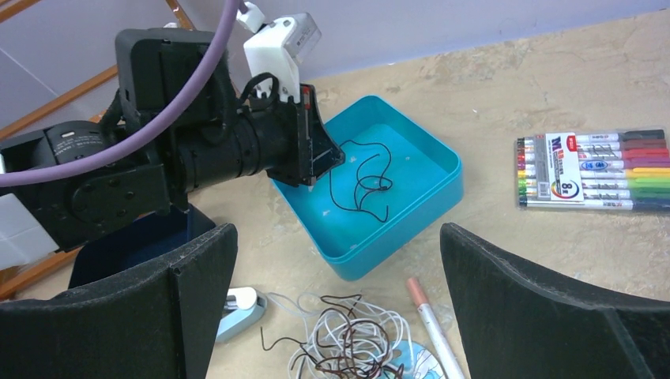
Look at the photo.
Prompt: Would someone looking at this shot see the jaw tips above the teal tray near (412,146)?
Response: no

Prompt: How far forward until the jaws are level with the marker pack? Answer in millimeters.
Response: 163 millimetres

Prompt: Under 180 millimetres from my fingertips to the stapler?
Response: no

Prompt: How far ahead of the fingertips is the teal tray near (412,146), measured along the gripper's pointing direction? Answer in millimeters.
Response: 263 millimetres

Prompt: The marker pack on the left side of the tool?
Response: no

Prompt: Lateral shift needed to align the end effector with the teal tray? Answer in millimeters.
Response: 99 millimetres to the right

